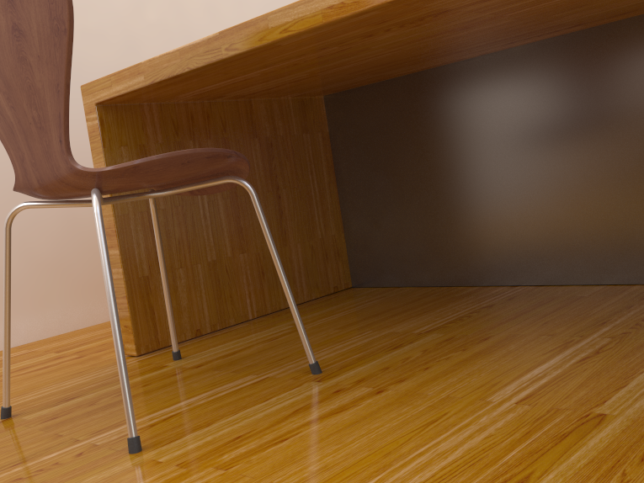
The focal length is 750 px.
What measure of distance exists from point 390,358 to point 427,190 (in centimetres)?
72

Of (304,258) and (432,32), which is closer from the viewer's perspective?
(432,32)

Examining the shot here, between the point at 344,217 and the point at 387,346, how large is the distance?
790 mm

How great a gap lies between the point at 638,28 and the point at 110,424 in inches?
49.4

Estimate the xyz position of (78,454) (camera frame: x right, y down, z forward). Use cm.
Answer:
(-34, 29, 105)

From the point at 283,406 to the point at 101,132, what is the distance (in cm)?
80

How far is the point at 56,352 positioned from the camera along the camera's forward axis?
1.87m

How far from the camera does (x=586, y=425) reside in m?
0.87

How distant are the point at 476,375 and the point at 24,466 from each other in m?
0.65

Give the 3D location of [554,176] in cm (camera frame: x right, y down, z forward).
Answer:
(53, -15, 168)

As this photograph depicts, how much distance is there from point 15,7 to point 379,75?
3.21 feet

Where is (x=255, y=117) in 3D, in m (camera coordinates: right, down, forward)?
(-0.17, -0.32, 1.93)

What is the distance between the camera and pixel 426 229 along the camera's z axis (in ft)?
6.40

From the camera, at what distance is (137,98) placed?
1607 millimetres

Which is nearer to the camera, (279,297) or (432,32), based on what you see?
(432,32)

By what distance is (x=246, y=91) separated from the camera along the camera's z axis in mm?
1765

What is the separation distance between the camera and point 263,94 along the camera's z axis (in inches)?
74.0

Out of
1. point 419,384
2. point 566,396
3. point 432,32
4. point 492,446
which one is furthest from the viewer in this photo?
point 432,32

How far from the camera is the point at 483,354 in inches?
48.7

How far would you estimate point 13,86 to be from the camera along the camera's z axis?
1.12 metres

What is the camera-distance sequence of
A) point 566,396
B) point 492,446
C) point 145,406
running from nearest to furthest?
point 492,446
point 566,396
point 145,406

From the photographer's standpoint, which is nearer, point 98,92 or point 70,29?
point 70,29

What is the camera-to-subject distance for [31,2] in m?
1.03
